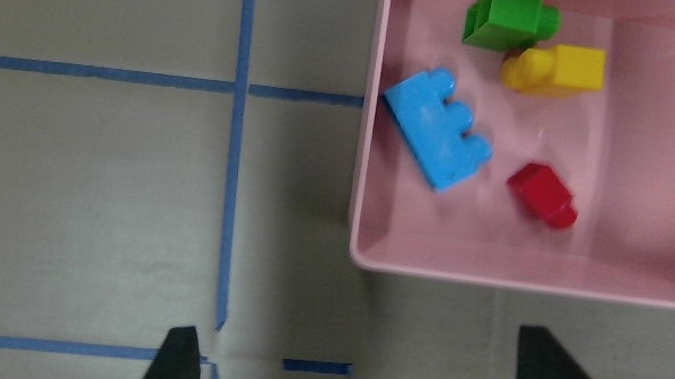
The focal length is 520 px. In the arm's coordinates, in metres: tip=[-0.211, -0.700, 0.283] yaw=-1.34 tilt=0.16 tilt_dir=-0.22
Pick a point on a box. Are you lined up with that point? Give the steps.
Box: pixel (610, 140)
Going straight down, the gripper lands at: (315, 224)
Gap right in the picture ≈ 0.263 m
Gap up in the picture ≈ 0.069 m
Picture right, in the arm's axes = (cos(yaw), sin(yaw)) = (cos(-1.34), sin(-1.34)) = (0.229, -0.973)
Picture up, in the arm's axes = (-sin(yaw), cos(yaw)) = (0.973, 0.229)
Move = gap right × picture right + gap up × picture up = 0.263 × (0.229, -0.973) + 0.069 × (0.973, 0.229) = (0.127, -0.240) m
Goal = tip + move = (-0.211, -0.700) + (0.127, -0.240) = (-0.084, -0.940) m
Distance to move = √(0.127² + (-0.240)²) = 0.272 m
Lined up (within 0.02 m)? 0.272 ≥ 0.02, so no
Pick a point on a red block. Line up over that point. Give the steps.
Red block: pixel (535, 184)
Going straight down, the gripper lands at: (315, 224)
Gap right in the picture ≈ 0.177 m
Gap up in the picture ≈ 0.032 m
Picture right, in the arm's axes = (cos(yaw), sin(yaw)) = (cos(-1.34), sin(-1.34)) = (0.229, -0.973)
Picture up, in the arm's axes = (-sin(yaw), cos(yaw)) = (0.973, 0.229)
Move = gap right × picture right + gap up × picture up = 0.177 × (0.229, -0.973) + 0.032 × (0.973, 0.229) = (0.072, -0.165) m
Goal = tip + move = (-0.211, -0.700) + (0.072, -0.165) = (-0.139, -0.865) m
Distance to move = √(0.072² + (-0.165)²) = 0.180 m
Lined up before moving (within 0.02 m)? 0.180 ≥ 0.02, so no
